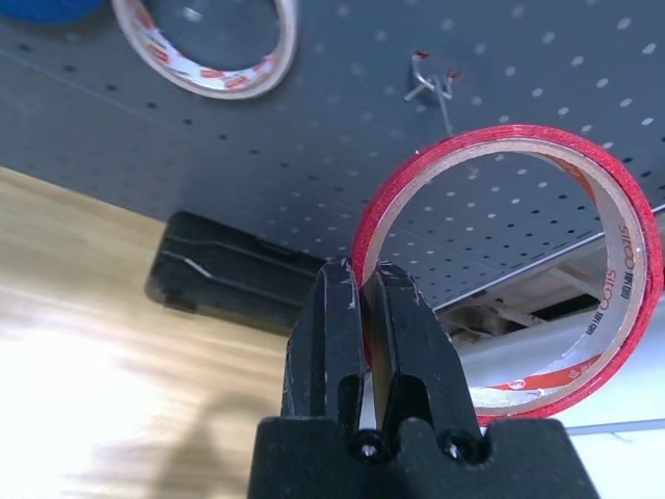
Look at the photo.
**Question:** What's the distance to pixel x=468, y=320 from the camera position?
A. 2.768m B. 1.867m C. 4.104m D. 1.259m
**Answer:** D. 1.259m

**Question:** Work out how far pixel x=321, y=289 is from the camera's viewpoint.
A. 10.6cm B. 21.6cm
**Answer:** A. 10.6cm

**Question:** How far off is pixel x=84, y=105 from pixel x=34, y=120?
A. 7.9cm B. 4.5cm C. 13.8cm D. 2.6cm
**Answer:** B. 4.5cm

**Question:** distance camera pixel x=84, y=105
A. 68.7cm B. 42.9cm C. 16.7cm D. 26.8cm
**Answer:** D. 26.8cm

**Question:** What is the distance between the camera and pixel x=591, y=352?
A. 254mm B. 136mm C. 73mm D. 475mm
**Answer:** B. 136mm

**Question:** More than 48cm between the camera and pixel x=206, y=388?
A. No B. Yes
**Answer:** A. No

